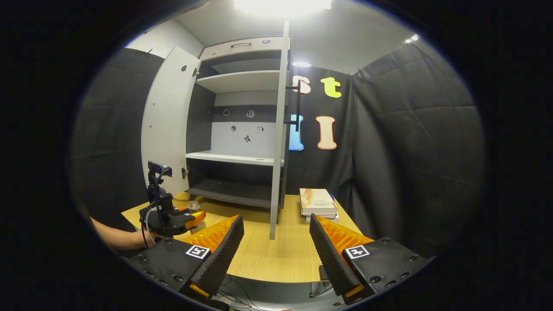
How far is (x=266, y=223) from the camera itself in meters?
0.61

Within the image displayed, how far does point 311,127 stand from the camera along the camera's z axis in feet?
3.47

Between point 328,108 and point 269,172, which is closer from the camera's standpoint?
point 269,172

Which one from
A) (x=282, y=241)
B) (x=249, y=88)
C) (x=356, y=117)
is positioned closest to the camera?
(x=282, y=241)

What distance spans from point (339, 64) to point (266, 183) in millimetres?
1592

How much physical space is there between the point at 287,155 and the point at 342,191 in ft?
2.81

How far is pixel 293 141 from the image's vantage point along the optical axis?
99.7cm

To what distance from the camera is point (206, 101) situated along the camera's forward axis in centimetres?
71.7

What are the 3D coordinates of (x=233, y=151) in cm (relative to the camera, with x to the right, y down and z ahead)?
(-27.9, -5.4, 86.3)

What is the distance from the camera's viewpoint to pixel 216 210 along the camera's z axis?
0.67m

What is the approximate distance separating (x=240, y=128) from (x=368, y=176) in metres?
0.99

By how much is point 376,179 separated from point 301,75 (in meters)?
1.18

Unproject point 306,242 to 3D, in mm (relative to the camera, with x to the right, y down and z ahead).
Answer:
(122, 392, 460)

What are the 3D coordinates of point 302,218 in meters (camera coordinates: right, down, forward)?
(0.137, 0.356, 0.660)

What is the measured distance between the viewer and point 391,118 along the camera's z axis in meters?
0.65

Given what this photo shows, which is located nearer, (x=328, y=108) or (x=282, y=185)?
(x=282, y=185)

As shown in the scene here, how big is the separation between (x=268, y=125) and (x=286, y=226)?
0.64m

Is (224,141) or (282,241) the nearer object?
(282,241)

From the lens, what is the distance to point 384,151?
0.74 m

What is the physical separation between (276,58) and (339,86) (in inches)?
31.54

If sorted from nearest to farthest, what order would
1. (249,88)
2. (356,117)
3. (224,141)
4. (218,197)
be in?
(218,197) → (249,88) → (224,141) → (356,117)

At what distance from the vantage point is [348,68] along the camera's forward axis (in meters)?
1.07

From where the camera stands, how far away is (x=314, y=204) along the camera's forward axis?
2.145 ft
